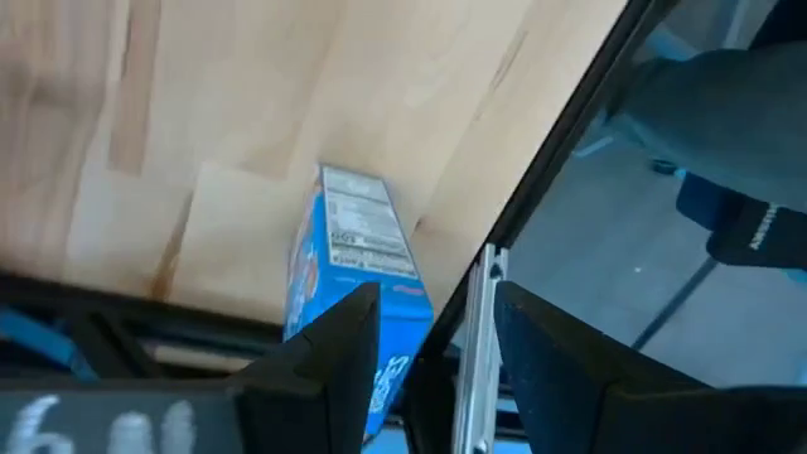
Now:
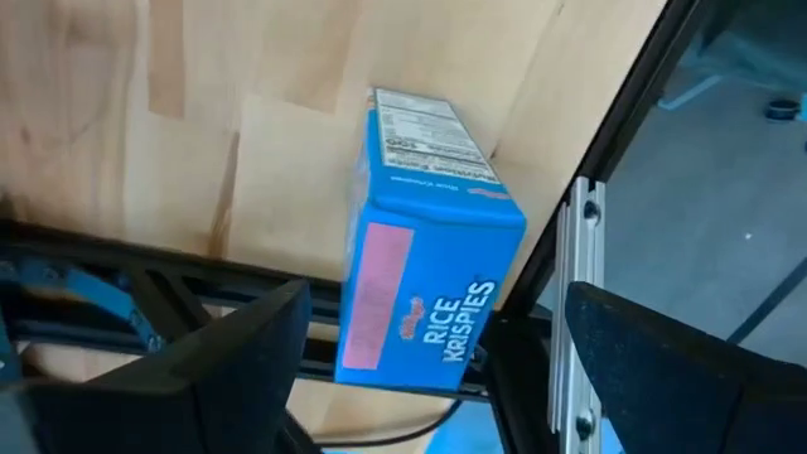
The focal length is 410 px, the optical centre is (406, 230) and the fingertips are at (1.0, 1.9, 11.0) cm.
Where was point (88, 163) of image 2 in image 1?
[36, 211]
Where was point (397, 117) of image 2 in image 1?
[341, 205]
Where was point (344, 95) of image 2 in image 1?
[295, 163]
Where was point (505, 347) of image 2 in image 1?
[420, 385]
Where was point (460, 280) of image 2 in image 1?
[383, 357]
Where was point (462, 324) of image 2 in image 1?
[383, 386]
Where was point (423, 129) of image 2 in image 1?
[361, 218]
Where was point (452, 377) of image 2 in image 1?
[374, 425]
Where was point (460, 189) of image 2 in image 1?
[387, 287]
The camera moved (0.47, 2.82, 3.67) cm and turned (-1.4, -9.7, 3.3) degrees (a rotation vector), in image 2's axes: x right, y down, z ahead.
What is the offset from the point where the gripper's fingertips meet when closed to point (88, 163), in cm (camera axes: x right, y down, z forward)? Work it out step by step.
Same point in image 1: (36, 211)
Lens distortion: small
With the camera's turn undone = (36, 211) rotated by (1.4, 9.7, -3.3) degrees = (145, 221)
Disparity in y = 221 - 163 = 58 px
Pixels from centre = 221 - 230 = -9 px
Depth = (focal length * move down - pixels from centre * move ahead) / disparity = (410 * 2.82 - (-9) * 3.67) / 58 = (1156.2 - (-33.03)) / 58 = 1189.23 / 58 = 20.5 cm
Right of the camera ≈ -16.1 cm
Down from the camera ≈ -3.4 cm
From the fingertips = (right, down, depth) - fingertips = (-16.1, -3.4, 20.5) - (1.0, 1.9, 11.0) = (-17.1, -5.3, 9.5) cm
Between the fingers? no
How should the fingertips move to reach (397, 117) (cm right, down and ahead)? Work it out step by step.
Same point in image 1: (341, 205)
Lens distortion: small
With the camera's turn undone = (341, 205) rotated by (1.4, 9.7, -3.3) degrees = (409, 197)
Disparity in y = 197 - 117 = 80 px
Pixels from centre = 197 - 230 = -33 px
Depth = (focal length * move down - pixels from centre * move ahead) / disparity = (410 * 2.82 - (-33) * 3.67) / 80 = (1156.2 - (-121.11)) / 80 = 1277.31 / 80 = 16.0 cm
Right of the camera = (x - centre x) * depth / focal length = (397 - 406) * 16.0 / 410 = -0.4 cm
Down from the camera = (y - centre y) * depth / focal length = (117 - 230) * 16.0 / 410 = -4.4 cm
From the fingertips = (right, down, depth) - fingertips = (-0.4, -4.4, 16.0) - (1.0, 1.9, 11.0) = (-1.4, -6.3, 5.0) cm
Between the fingers? no
